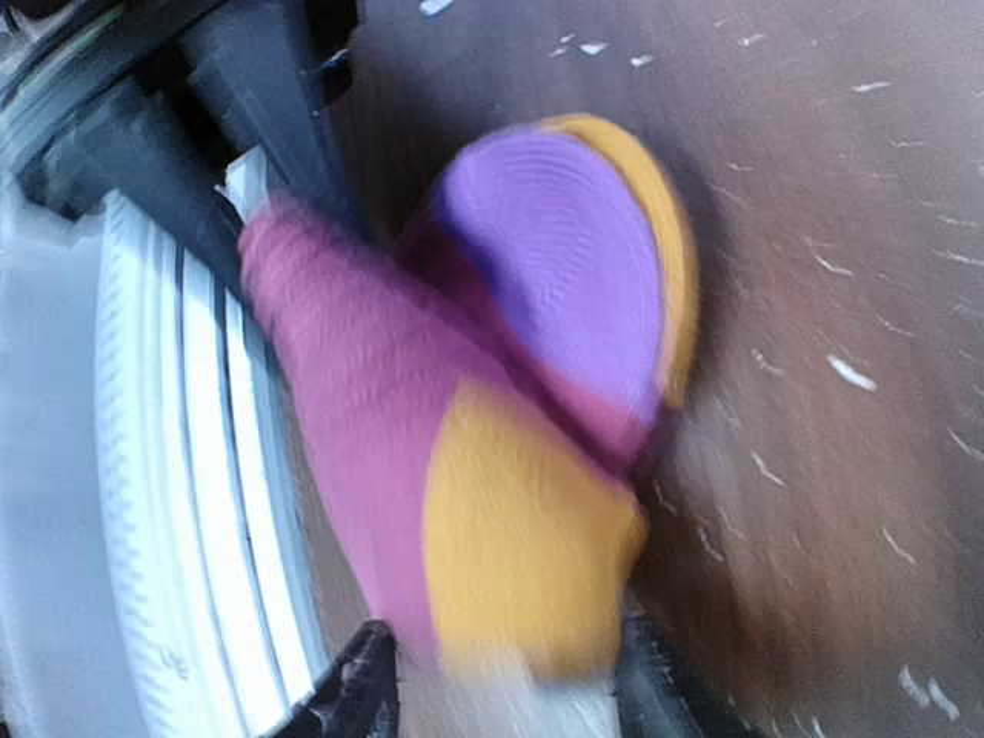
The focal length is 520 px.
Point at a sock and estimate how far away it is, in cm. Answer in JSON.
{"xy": [489, 541], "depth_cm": 7.8}
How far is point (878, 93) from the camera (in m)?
0.096
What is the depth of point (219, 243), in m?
0.091
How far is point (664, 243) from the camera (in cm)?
8.9
